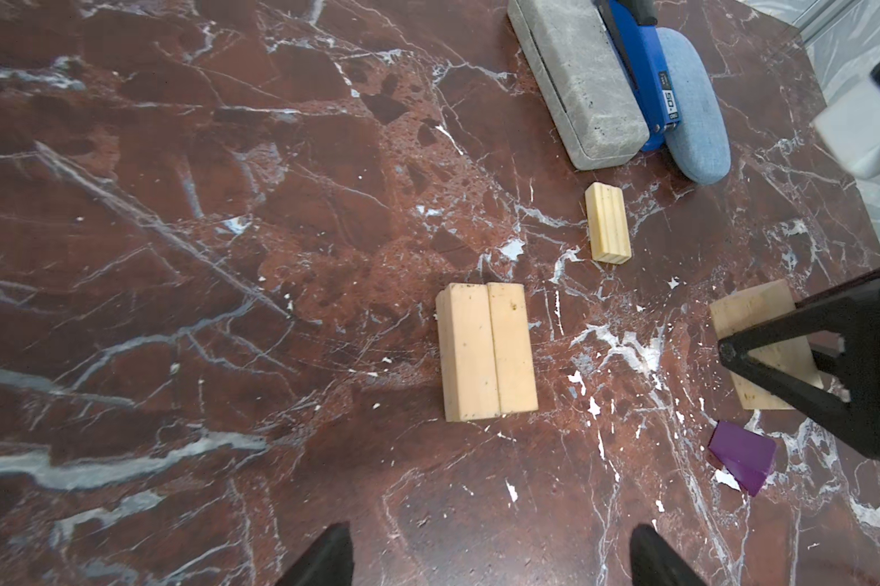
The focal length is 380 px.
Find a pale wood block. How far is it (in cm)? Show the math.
Position in the image: (607, 220)
Endpoints: (602, 183), (613, 263)
Span in pixels = √((613 − 602)² + (263 − 183)²) = 81 px
Real span ≈ 6.4 cm
Distance = focal length × real span / span in pixels = 380 × 6.4 / 81 = 30.0 cm
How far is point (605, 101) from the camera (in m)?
0.309
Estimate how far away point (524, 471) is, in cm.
24.3
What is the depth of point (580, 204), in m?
0.320
